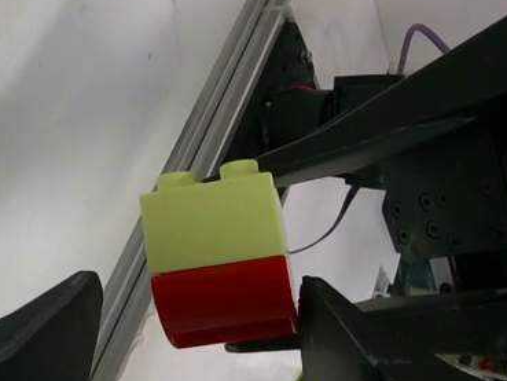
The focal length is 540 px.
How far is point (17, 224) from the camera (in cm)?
29.2
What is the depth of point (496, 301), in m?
0.139
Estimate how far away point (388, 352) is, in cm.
9.0
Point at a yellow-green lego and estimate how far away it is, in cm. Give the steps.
Location: (221, 222)
Edge pixels: (143, 226), (279, 204)
Size in pixels = √((279 − 143)² + (226 − 204)²) = 138 px
Actual size ≈ 3.3 cm
Distance from the camera = focal length × actual size / size in pixels = 540 × 3.3 / 138 = 12.9 cm
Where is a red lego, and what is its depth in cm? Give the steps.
Location: (234, 303)
Edge pixels: (158, 314), (291, 294)
Size in pixels = √((291 − 158)² + (314 − 294)²) = 134 px
Actual size ≈ 3.2 cm
Distance from the camera = focal length × actual size / size in pixels = 540 × 3.2 / 134 = 12.9 cm
